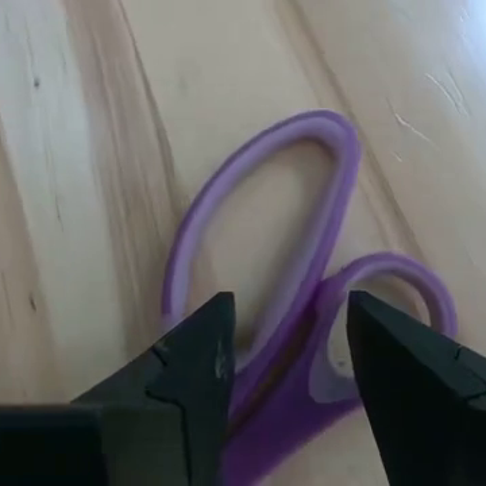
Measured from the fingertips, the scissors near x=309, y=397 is 19 millimeters away.
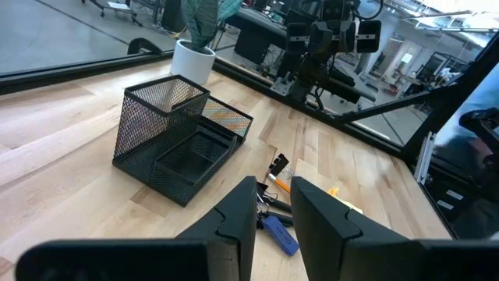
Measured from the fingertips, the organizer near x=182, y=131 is 251 millimeters away.
